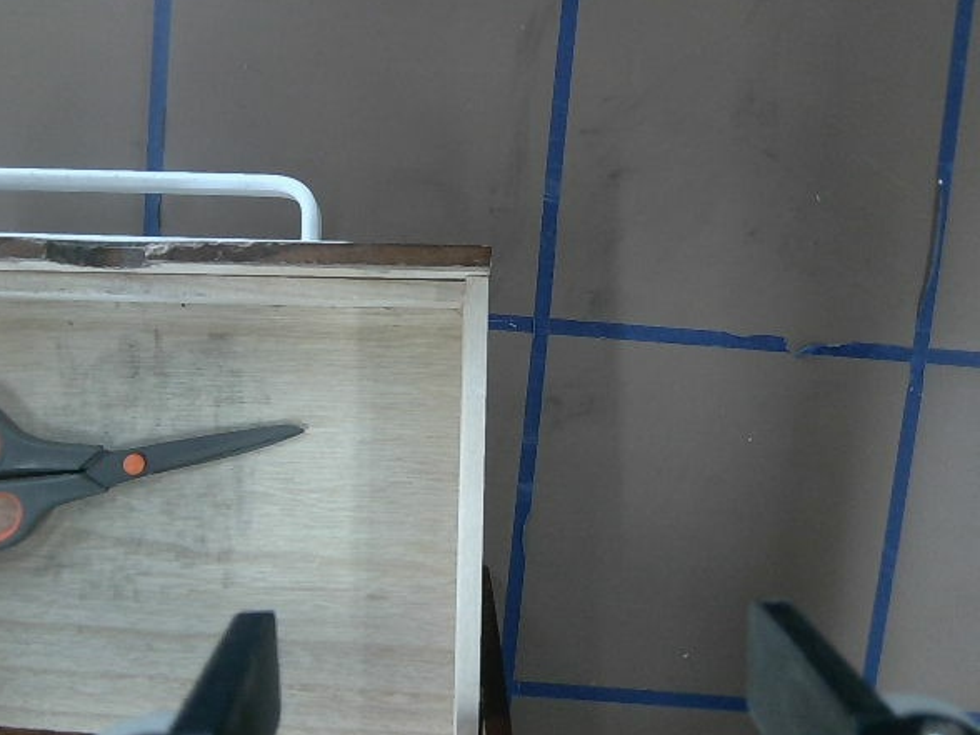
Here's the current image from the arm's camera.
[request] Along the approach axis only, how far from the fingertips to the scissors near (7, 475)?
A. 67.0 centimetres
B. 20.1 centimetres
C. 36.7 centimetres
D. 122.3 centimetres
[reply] B.
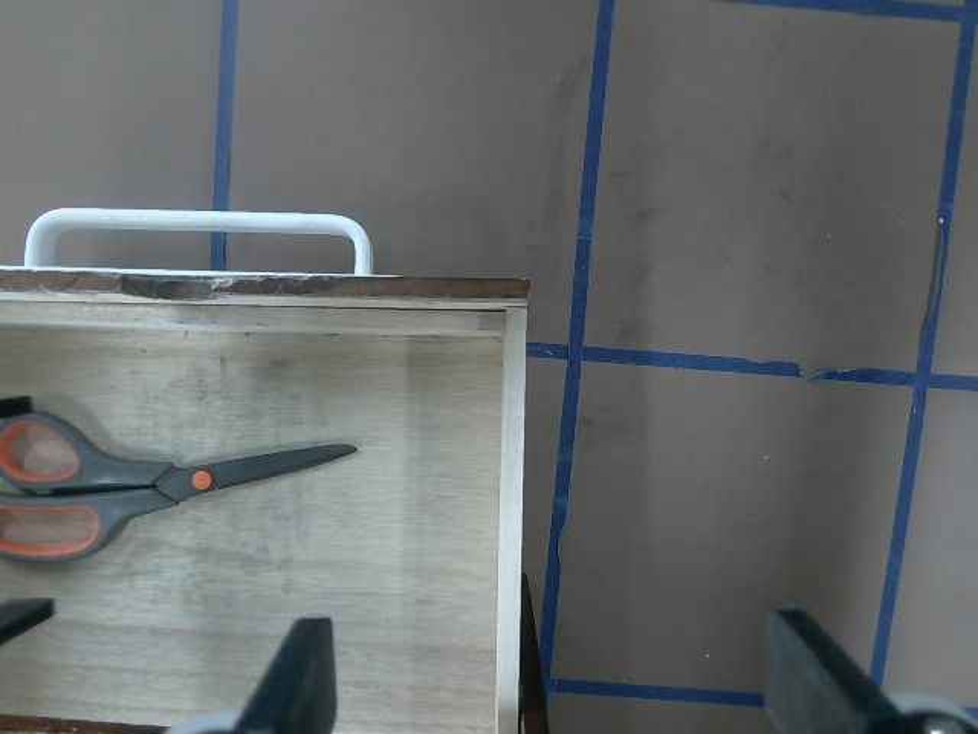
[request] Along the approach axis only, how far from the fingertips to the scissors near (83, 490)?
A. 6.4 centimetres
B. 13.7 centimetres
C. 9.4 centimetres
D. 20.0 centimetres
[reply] D.
